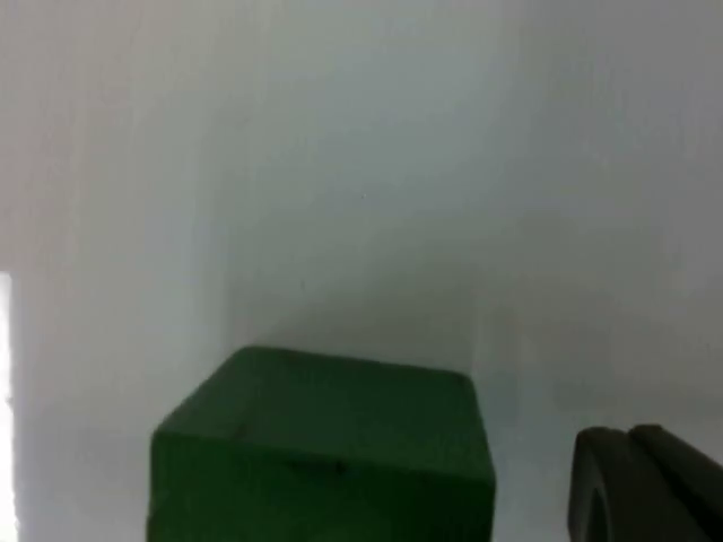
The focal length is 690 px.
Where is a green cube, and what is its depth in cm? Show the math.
Position in the image: (295, 446)
Opposite edges: (151, 444), (486, 444)
Size in pixels = 486 - 151 = 335 px
True size: about 5.4 cm
Depth = focal length * true size / size in pixels = 690 * 5.4 / 335 = 11.1 cm
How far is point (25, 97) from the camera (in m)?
0.155
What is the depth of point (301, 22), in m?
0.145
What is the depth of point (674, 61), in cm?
13.8
